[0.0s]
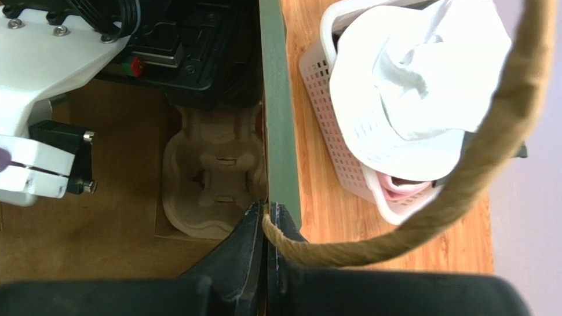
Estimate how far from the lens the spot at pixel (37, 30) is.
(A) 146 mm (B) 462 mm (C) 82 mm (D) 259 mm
(A)
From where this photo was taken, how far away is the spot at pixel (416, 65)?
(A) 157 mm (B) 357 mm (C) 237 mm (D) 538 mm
(B)
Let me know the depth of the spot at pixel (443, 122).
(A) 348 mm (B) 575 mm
(A)
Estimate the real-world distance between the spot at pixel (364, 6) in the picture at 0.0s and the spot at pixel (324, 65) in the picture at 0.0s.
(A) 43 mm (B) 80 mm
(B)
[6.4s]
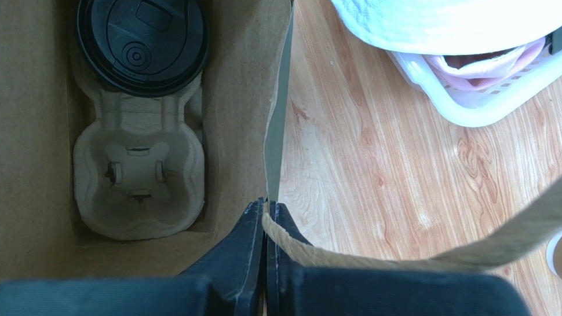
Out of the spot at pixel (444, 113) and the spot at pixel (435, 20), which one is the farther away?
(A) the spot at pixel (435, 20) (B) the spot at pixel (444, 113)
(B)
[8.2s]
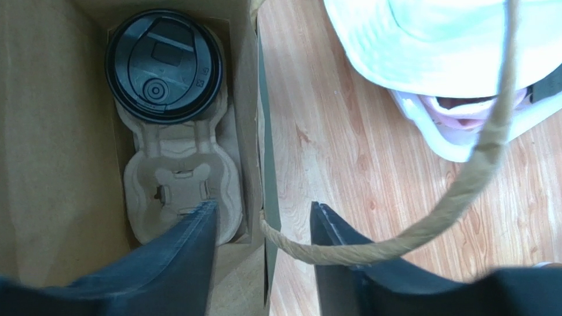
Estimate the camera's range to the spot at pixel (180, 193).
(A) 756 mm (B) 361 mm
(B)
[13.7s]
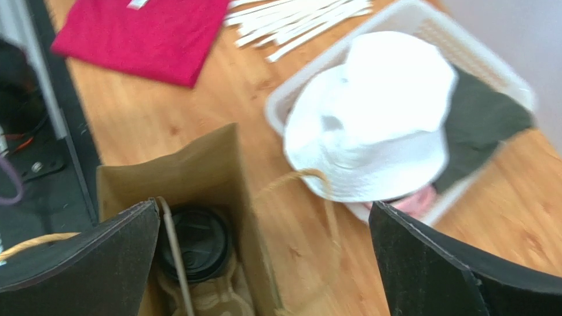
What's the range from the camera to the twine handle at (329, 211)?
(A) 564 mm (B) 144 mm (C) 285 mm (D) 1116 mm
(A)
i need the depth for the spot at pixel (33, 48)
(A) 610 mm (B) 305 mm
(A)
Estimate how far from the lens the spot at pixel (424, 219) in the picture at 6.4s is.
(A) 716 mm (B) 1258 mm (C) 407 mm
(C)
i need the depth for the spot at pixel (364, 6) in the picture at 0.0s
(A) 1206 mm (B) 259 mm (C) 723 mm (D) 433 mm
(D)
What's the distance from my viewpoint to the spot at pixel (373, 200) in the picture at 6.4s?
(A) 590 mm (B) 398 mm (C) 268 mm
(B)
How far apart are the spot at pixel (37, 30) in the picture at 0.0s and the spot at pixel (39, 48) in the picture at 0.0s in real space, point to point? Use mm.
15 mm.
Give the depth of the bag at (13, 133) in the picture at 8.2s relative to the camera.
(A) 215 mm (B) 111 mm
(A)
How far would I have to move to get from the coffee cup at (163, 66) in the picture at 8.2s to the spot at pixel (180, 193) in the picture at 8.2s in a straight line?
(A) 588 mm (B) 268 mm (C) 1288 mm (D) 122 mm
(D)
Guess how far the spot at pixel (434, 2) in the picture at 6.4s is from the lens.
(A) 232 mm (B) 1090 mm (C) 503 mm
(A)
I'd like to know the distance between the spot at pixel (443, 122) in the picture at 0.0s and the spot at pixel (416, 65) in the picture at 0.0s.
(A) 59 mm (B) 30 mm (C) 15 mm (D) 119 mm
(A)
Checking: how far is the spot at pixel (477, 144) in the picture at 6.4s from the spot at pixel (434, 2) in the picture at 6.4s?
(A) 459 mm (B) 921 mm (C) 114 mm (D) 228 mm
(D)
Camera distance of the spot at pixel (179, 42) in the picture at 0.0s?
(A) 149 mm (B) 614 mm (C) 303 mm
(A)
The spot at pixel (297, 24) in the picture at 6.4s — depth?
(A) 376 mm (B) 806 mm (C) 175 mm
(A)
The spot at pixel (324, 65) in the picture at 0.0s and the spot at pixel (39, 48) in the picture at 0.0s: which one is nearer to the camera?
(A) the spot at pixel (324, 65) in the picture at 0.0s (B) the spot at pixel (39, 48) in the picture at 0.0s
(B)
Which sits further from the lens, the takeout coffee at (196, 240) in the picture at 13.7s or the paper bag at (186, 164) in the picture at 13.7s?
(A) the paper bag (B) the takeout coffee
(B)
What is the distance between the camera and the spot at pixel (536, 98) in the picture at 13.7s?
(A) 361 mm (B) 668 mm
(B)
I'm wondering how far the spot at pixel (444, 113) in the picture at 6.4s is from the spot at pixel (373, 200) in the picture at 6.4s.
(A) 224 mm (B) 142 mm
(B)
